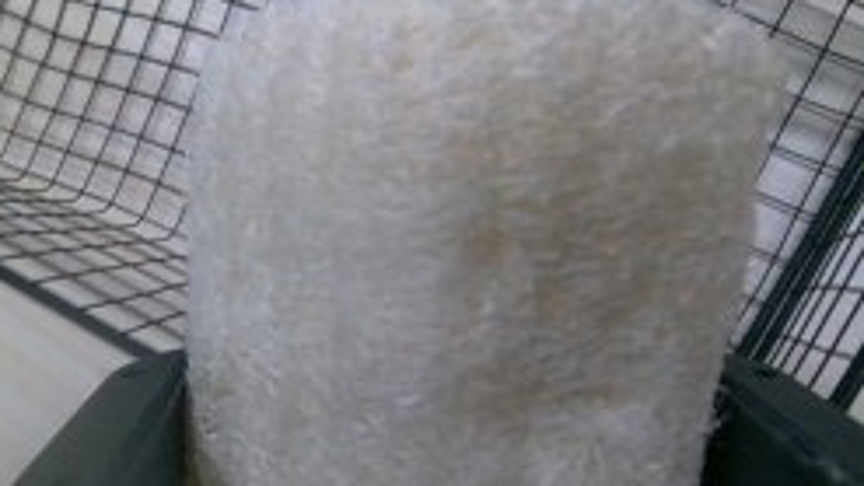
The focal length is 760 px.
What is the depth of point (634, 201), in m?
0.062
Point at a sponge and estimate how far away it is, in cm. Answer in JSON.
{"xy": [480, 131], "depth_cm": 5.9}
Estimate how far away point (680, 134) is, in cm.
6.1
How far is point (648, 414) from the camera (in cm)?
6.9
